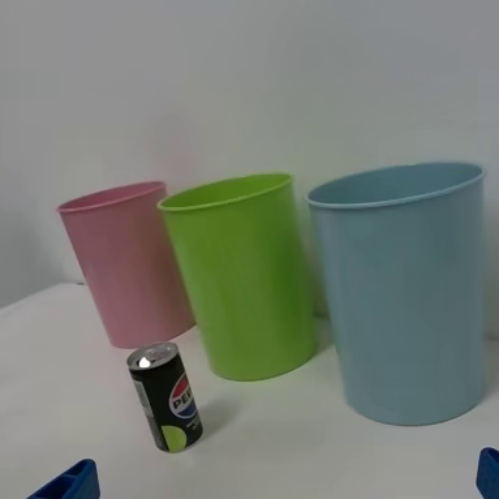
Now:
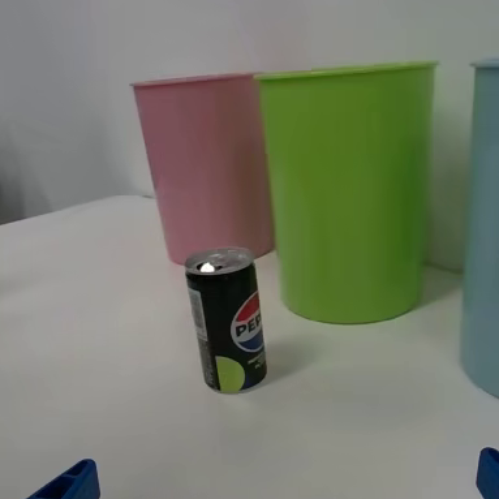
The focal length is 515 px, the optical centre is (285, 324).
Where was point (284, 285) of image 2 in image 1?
[208, 357]
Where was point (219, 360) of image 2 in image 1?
[164, 428]
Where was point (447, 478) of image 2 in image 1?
[334, 485]
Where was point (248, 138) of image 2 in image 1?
[161, 239]
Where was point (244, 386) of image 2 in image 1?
[186, 444]
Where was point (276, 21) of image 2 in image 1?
[171, 141]
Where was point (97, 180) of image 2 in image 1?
[28, 272]
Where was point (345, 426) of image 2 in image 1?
[263, 461]
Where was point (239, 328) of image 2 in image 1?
[175, 403]
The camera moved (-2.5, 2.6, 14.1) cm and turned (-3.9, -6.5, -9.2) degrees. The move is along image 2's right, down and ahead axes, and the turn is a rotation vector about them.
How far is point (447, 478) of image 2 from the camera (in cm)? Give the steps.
In image 1: (334, 485)
Lens distortion: small
Corrected for the turn = (334, 485) rotated by (3.9, 6.5, 9.2) degrees = (368, 460)
Shift in x = 368 − 447 = -79 px
Pixels from centre = 368 − 285 = 83 px
Depth = (focal length × move right − pixels from centre × move ahead) / shift = (515 × (-2.5) − 83 × 14.1) / (-79) = (-1287.5 − 1170.3) / (-79) = -2457.8 / (-79) = 31.1 cm
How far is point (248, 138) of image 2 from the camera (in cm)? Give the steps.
In image 1: (161, 239)
Lens distortion: small
Corrected for the turn = (161, 239) rotated by (3.9, 6.5, 9.2) degrees = (238, 191)
Shift in y = 191 − 138 = 53 px
Pixels from centre = 191 − 324 = -133 px
Depth = (focal length × move down − pixels from centre × move ahead) / shift = (515 × 2.6 − (-133) × 14.1) / 53 = (1339 − (-1875.3)) / 53 = 3214.3 / 53 = 60.6 cm
